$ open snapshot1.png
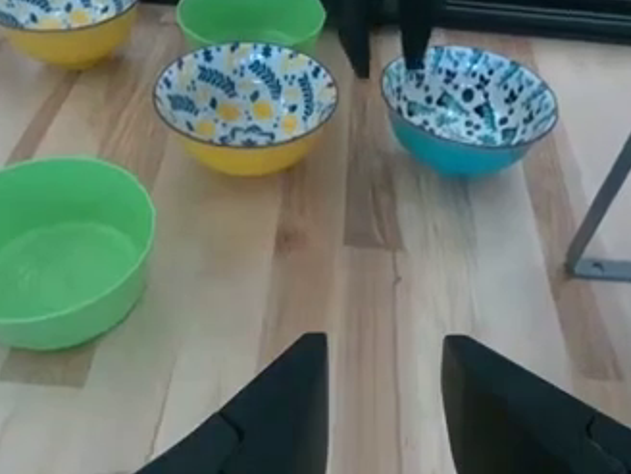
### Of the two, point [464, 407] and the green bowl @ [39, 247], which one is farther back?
green bowl @ [39, 247]

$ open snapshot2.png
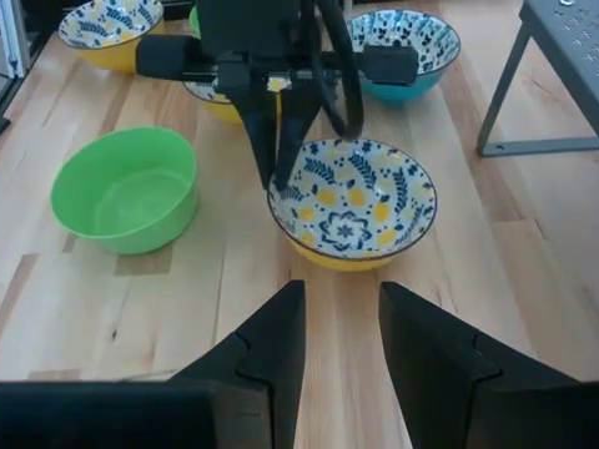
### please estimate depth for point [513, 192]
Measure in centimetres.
34.8

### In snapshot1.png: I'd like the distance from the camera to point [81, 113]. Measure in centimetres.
48.0

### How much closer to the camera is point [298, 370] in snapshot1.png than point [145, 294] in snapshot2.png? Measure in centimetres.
23.0

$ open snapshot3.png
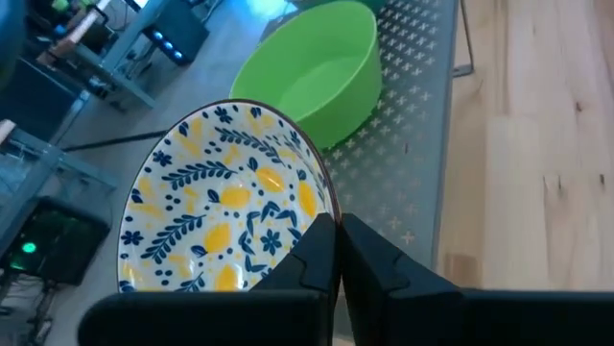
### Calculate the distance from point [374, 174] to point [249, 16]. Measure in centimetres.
321.2

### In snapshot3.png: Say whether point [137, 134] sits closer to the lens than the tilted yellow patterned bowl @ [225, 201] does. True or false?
false

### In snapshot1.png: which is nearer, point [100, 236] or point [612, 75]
point [100, 236]

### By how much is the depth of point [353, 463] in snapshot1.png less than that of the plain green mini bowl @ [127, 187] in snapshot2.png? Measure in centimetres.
7.6

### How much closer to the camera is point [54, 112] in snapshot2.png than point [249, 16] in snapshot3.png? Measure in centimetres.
249.4

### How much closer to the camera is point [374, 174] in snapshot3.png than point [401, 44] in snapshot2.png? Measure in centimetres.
24.4

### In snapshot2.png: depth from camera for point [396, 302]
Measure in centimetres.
9.0

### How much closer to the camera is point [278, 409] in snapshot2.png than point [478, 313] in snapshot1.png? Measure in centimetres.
30.6

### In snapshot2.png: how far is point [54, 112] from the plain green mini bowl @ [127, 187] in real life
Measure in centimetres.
17.0

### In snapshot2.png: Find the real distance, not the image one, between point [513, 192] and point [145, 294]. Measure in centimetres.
31.8

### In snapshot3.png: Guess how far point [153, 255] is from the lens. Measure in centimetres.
14.4

